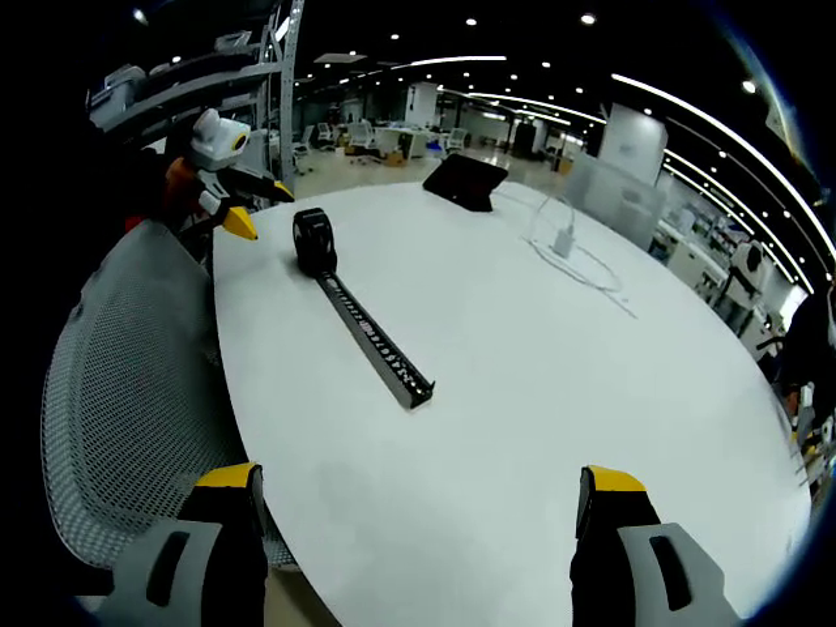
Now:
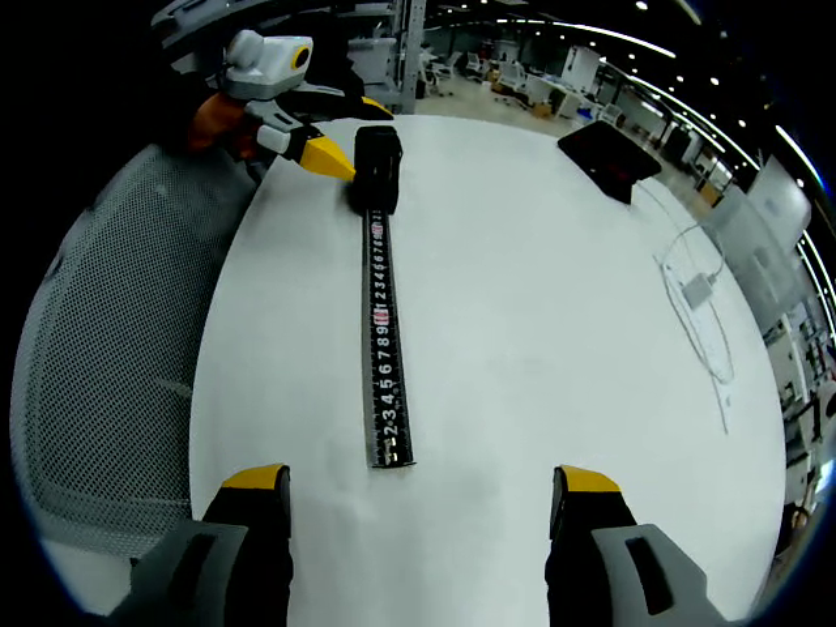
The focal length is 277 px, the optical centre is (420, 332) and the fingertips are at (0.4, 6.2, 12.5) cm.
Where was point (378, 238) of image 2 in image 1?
[336, 287]
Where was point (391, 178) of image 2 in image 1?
[330, 248]
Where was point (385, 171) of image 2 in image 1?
[322, 241]
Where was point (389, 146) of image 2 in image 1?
[323, 225]
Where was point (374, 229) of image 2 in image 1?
[329, 283]
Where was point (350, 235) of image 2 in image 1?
[311, 293]
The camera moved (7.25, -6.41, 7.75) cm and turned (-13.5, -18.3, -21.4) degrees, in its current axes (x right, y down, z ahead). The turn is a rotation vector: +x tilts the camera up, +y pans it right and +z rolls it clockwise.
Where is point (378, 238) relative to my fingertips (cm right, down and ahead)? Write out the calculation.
In image 1: (336, 287)
Lens distortion: small
Corrected for the turn = (336, 287) rotated by (13.5, 18.3, 21.4) degrees = (458, 207)
Shift in x = 458 - 378 = 80 px
Pixels from centre = 458 - 420 = 38 px
Depth = (focal length · move right - pixels from centre · move ahead) / shift = (277 · 7.25 - 38 · 7.75) / 80 = (2008.25 - 294.5) / 80 = 1713.75 / 80 = 21.4 cm
Right of the camera ≈ -3.4 cm
Down from the camera ≈ -7.6 cm
From the fingertips = (right, down, depth) - fingertips = (-3.4, -7.6, 21.4) - (0.4, 6.2, 12.5) = (-3.8, -13.8, 8.9) cm
Between the fingers? no
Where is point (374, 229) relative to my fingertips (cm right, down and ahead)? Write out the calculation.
In image 1: (329, 283)
Lens distortion: small
Corrected for the turn = (329, 283) rotated by (13.5, 18.3, 21.4) degrees = (453, 201)
Shift in x = 453 - 374 = 79 px
Pixels from centre = 453 - 420 = 33 px
Depth = (focal length · move right - pixels from centre · move ahead) / shift = (277 · 7.25 - 33 · 7.75) / 79 = (2008.25 - 255.75) / 79 = 1752.5 / 79 = 22.2 cm
Right of the camera ≈ -3.9 cm
Down from the camera ≈ -8.8 cm
From the fingertips = (right, down, depth) - fingertips = (-3.9, -8.8, 22.2) - (0.4, 6.2, 12.5) = (-4.3, -15.0, 9.7) cm
Between the fingers? no
